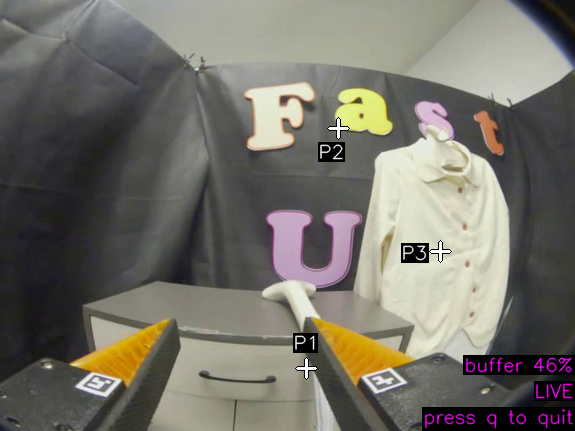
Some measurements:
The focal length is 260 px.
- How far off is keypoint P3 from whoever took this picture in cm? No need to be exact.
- Somewhere near 49 centimetres.
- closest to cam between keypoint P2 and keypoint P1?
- It's keypoint P1.
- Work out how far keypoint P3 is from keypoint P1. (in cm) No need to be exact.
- Roughly 39 centimetres in a straight line.
